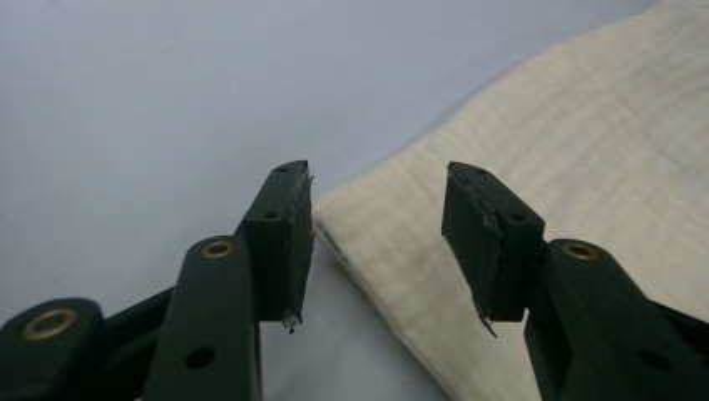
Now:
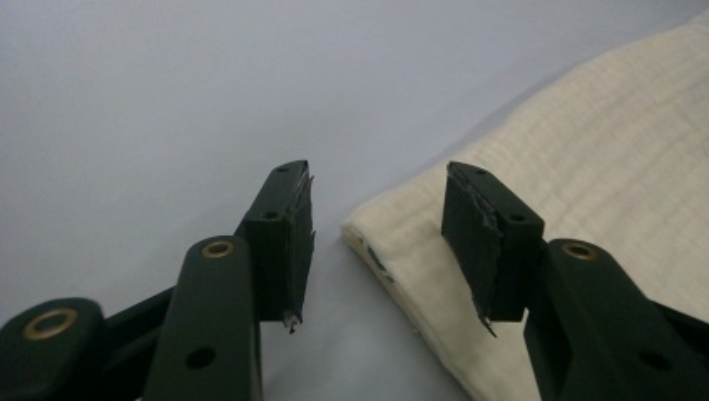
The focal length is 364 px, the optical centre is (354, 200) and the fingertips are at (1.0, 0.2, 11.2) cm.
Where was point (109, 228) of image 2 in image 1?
[103, 232]
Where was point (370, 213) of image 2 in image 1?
[330, 202]
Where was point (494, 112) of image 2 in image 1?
[450, 105]
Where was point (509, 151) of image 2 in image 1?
[458, 139]
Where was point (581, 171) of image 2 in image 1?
[527, 156]
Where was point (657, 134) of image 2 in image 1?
[600, 120]
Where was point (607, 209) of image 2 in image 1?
[552, 190]
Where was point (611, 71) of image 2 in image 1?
[558, 62]
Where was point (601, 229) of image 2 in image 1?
[545, 208]
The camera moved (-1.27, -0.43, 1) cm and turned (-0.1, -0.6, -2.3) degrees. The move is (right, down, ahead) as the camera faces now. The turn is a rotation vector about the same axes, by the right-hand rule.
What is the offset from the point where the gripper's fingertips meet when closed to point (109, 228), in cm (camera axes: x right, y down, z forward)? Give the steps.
In image 1: (103, 232)
Lens distortion: too large to triangulate
Estimated depth ≈ 12.3 cm
Right of the camera = (x - centre x) × depth / focal length = (109 - 354) × 12.3 / 364 = -8.3 cm
Down from the camera = (y - centre y) × depth / focal length = (228 - 200) × 12.3 / 364 = 0.9 cm
Offset = (right, down, depth) - fingertips = (-8.3, 0.9, 12.3) - (1.0, 0.2, 11.2) = (-9.3, 0.7, 1.1) cm
Between the fingers? no
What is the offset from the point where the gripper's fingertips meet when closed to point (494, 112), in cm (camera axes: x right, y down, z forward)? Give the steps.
In image 1: (450, 105)
Lens distortion: small
Without the rotation = (450, 105) rotated by (0.1, 0.6, 2.3) degrees = (458, 108)
Disparity in x = 458 - 494 = -36 px
Pixels from centre = 458 - 354 = 104 px
Depth = (focal length × move right - pixels from centre × move ahead) / disparity = (364 × (-1.27) - 104 × 1) / (-36) = (-462.28 - 104) / (-36) = -566.28 / (-36) = 15.7 cm
Right of the camera = (x - centre x) × depth / focal length = (494 - 354) × 15.7 / 364 = 6.0 cm
Down from the camera = (y - centre y) × depth / focal length = (112 - 200) × 15.7 / 364 = -3.8 cm
Offset = (right, down, depth) - fingertips = (6.0, -3.8, 15.7) - (1.0, 0.2, 11.2) = (5.0, -4.0, 4.5) cm
Between the fingers? no
